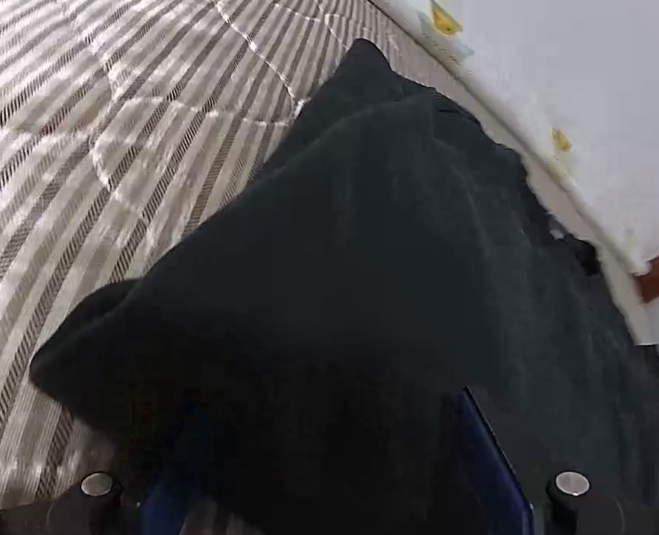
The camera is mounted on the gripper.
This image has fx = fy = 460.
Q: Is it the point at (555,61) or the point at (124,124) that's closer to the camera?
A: The point at (124,124).
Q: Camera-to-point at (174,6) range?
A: 8.2 inches.
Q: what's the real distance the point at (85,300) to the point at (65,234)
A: 0.8 inches.
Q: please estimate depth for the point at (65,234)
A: 4.6 inches.
